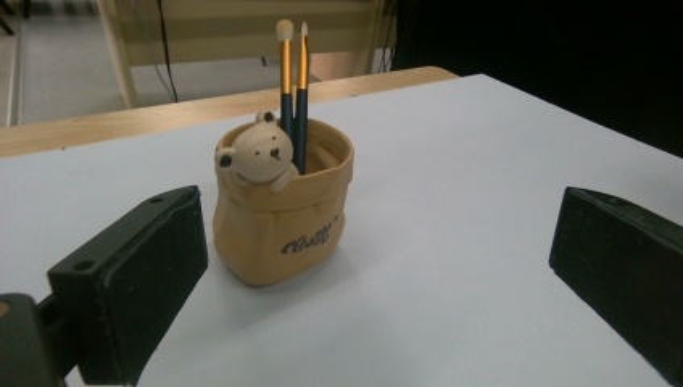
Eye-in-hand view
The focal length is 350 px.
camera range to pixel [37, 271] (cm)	20.2
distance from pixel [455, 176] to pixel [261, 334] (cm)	23.2
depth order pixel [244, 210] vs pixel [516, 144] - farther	pixel [516, 144]
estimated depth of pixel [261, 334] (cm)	18.9
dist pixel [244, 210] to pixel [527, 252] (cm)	21.3
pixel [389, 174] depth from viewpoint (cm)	32.6
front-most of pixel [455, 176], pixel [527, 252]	pixel [527, 252]
